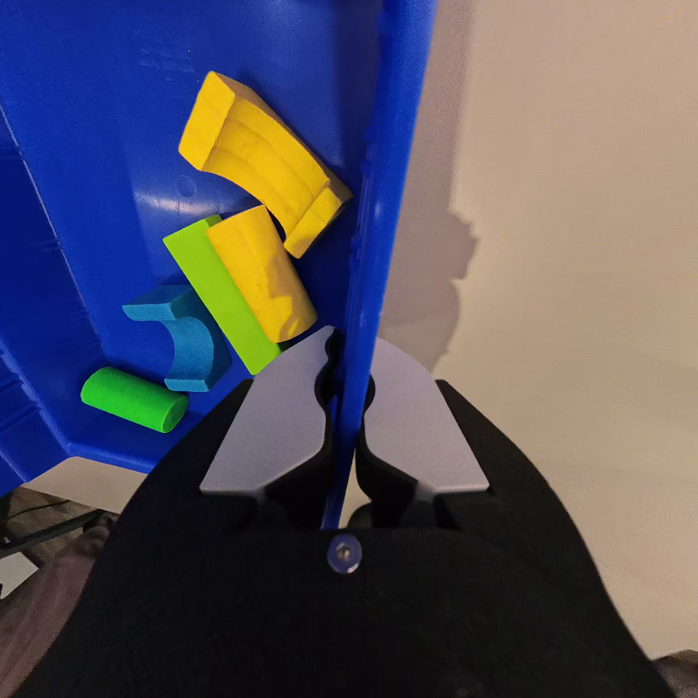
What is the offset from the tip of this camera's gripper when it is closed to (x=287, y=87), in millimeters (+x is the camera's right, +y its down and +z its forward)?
(-24, -101, -25)

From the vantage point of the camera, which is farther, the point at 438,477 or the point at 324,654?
the point at 438,477

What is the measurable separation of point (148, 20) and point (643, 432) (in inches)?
12.82

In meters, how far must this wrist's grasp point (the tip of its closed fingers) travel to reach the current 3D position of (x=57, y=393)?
0.201

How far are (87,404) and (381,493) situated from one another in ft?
0.760

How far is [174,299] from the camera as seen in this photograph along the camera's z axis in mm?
156

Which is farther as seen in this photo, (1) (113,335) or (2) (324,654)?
(1) (113,335)

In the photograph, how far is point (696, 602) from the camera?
10.55 inches

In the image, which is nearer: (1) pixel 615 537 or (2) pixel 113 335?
(2) pixel 113 335

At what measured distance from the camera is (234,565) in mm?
49

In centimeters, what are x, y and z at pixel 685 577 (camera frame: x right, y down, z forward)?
(28.7, 19.5, 25.0)

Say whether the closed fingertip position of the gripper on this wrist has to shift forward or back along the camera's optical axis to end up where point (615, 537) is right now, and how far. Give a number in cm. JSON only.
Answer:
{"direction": "forward", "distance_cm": 9.3}

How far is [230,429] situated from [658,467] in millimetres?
266

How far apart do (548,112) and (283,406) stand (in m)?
0.146

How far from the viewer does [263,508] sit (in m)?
0.060

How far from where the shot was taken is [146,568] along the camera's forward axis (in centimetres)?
5.2

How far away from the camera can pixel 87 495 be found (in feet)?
1.251

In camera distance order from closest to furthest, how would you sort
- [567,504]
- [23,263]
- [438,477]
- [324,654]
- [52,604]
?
1. [324,654]
2. [438,477]
3. [23,263]
4. [567,504]
5. [52,604]

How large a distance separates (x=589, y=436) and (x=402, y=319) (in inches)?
5.76

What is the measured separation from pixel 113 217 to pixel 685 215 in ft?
0.902

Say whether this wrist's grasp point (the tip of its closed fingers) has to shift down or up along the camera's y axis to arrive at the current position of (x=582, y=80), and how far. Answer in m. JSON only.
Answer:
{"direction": "up", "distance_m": 0.091}

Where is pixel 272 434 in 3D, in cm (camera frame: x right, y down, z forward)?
(-2.0, 2.3, 7.7)

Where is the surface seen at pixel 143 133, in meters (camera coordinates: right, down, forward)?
(-0.098, -0.103, 0.140)

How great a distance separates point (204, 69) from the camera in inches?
4.82

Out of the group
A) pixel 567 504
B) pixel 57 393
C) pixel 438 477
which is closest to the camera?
pixel 438 477

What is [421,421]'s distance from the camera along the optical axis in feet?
0.265

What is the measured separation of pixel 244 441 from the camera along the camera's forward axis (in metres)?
0.075
